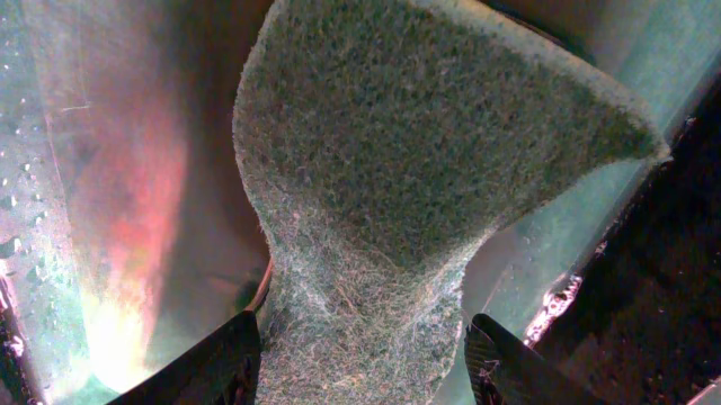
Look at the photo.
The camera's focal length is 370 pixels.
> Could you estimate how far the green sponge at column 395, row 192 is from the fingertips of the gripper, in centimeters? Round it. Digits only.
4
